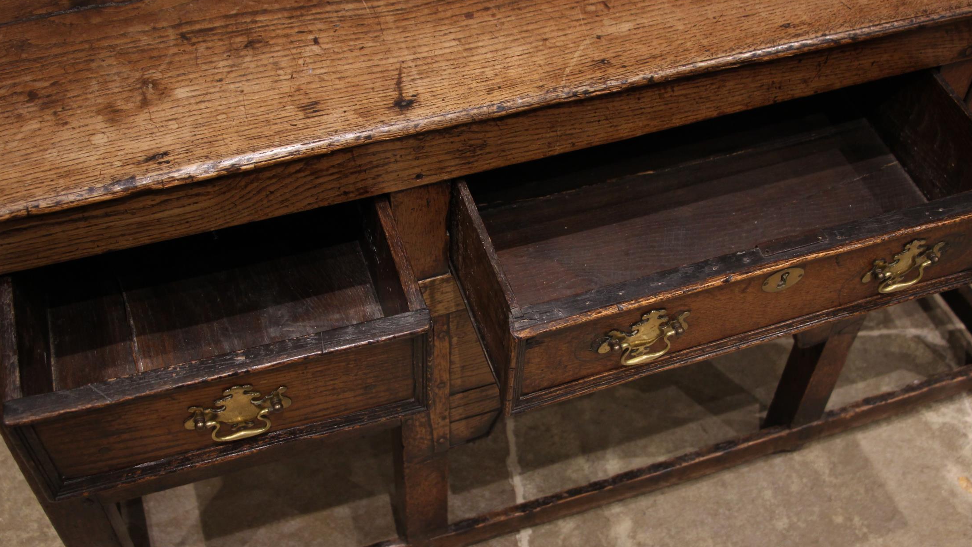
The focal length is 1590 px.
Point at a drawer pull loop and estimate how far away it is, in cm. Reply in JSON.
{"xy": [239, 412], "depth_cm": 147.6}
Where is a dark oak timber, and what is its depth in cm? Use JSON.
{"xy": [570, 500], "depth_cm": 192.6}
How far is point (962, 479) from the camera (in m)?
2.037
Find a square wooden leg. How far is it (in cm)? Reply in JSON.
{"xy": [811, 374], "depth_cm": 190.0}
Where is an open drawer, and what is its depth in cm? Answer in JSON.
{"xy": [726, 232], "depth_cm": 169.5}
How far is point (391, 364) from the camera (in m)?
1.490
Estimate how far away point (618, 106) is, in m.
1.550
